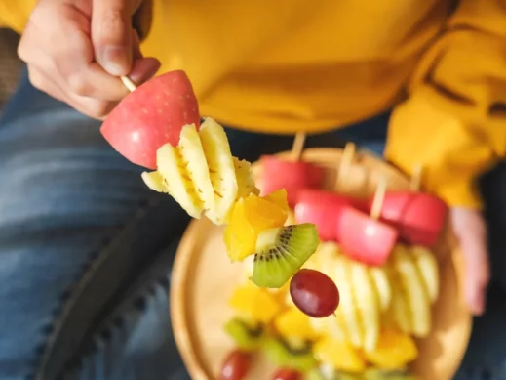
The depth of the red fruit piece @ [152, 118] is 636 millimeters.
